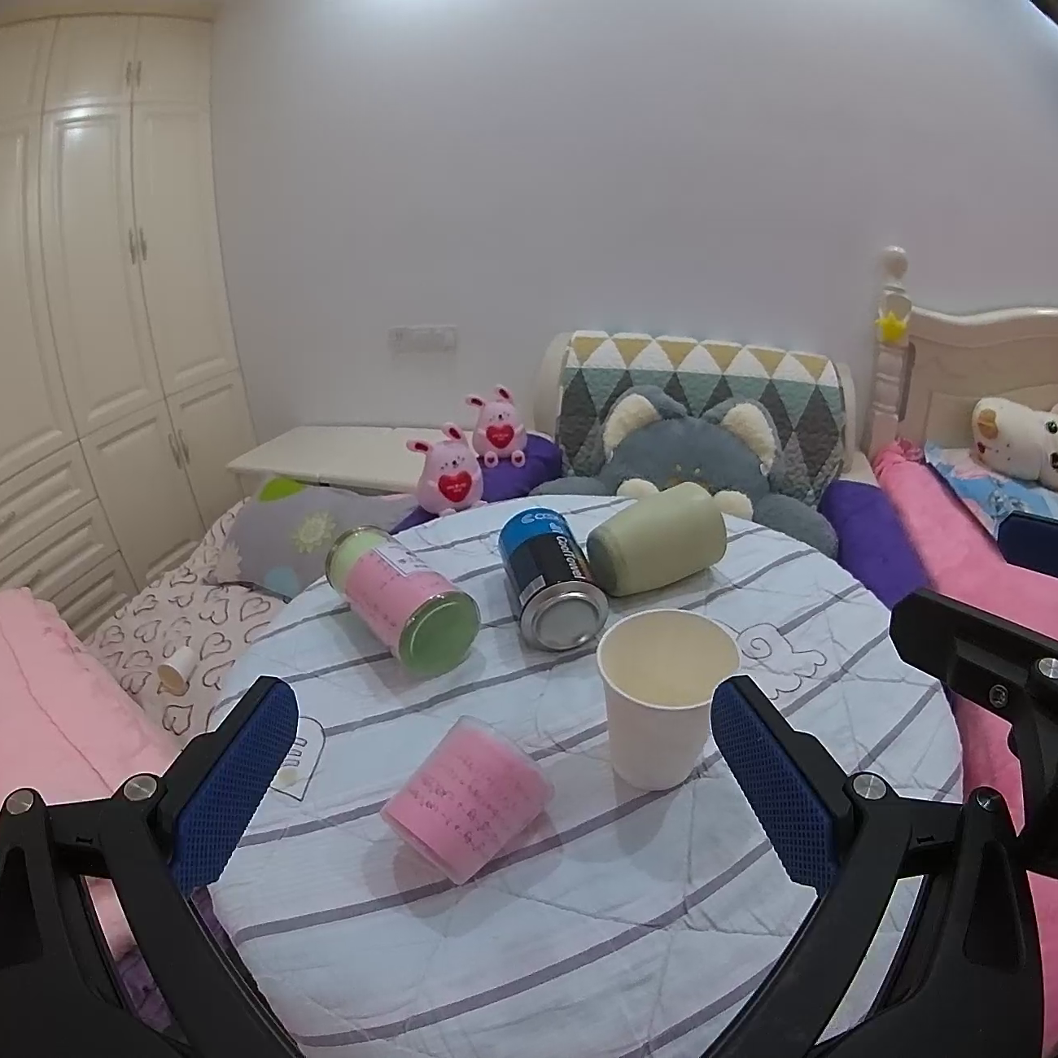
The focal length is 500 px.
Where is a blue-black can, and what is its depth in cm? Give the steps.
Position in the image: (559, 596)
Opposite edges: (513, 588), (588, 568)
Span in the image = √((588 − 513)² + (588 − 568)²) = 78 px
Physical span ≈ 5.6 cm
Depth = focal length × physical span / span in the image = 500 × 5.6 / 78 = 35.9 cm
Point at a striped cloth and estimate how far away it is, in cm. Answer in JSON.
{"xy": [631, 920], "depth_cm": 18.2}
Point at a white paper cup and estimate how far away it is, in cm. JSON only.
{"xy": [663, 662], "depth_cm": 26.3}
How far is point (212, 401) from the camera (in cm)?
174.6
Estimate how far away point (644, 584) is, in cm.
39.4
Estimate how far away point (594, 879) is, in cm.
20.6
